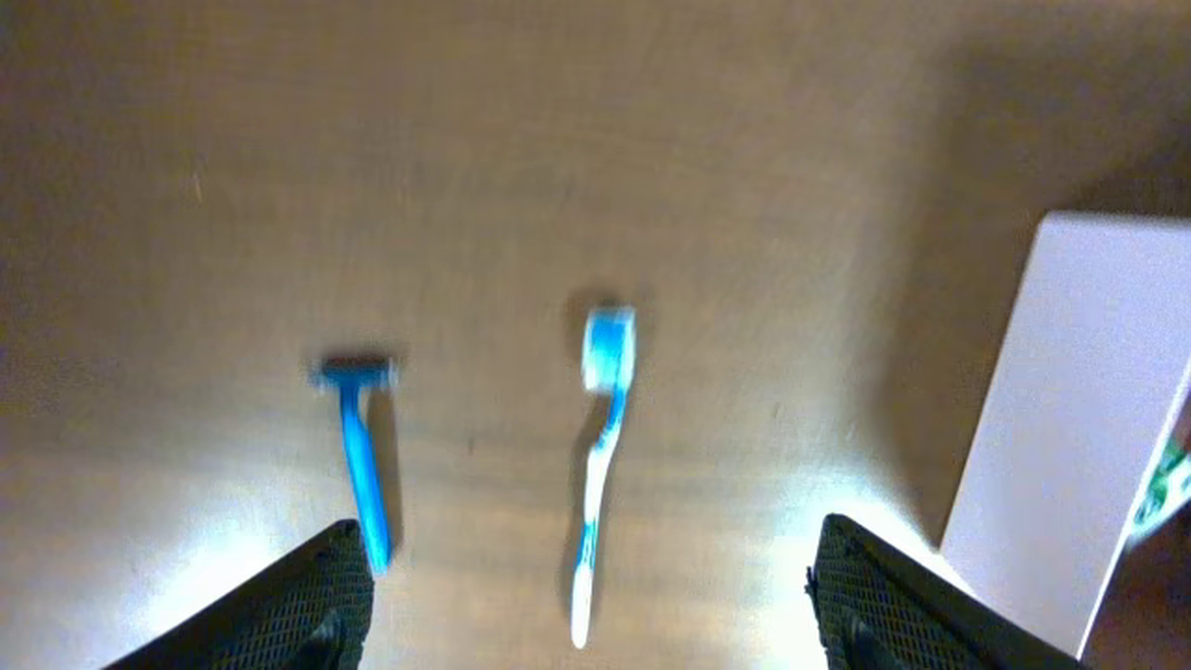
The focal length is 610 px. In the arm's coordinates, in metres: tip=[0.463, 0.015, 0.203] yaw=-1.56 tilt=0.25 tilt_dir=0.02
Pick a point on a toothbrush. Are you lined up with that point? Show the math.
Toothbrush: at (609, 335)
Going straight down, the gripper lands at: (597, 318)
Error right in the image: about 0.006 m
Error up in the image: about -0.008 m
Image right, in the arm's axes = (cos(yaw), sin(yaw)) = (cos(-1.56), sin(-1.56)) = (0.011, -1.000)
Image up, in the arm's axes = (-sin(yaw), cos(yaw)) = (1.000, 0.011)
Move = error right * image right + error up * image up = 0.006 * (0.011, -1.000) + (-0.008) * (1.000, 0.011) = (-0.008, -0.006) m
Target = tip + move = (0.463, 0.015) + (-0.008, -0.006) = (0.455, 0.009) m
Distance to move = sqrt((-0.008)^2 + (-0.006)^2) = 0.010 m
Lined up (within 0.02 m)? 0.010 < 0.02, so yes
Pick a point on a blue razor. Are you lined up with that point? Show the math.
Blue razor: at (358, 375)
Going straight down, the gripper lands at: (597, 318)
Error right in the image: about -0.120 m
Error up in the image: about -0.031 m
Image right, in the arm's axes = (cos(yaw), sin(yaw)) = (cos(-1.56), sin(-1.56)) = (0.011, -1.000)
Image up, in the arm's axes = (-sin(yaw), cos(yaw)) = (1.000, 0.011)
Move = error right * image right + error up * image up = -0.120 * (0.011, -1.000) + (-0.031) * (1.000, 0.011) = (-0.032, 0.120) m
Target = tip + move = (0.463, 0.015) + (-0.032, 0.120) = (0.431, 0.135) m
Distance to move = sqrt((-0.032)^2 + 0.120^2) = 0.124 m
Lined up (within 0.02 m)? 0.124 >= 0.02, so no
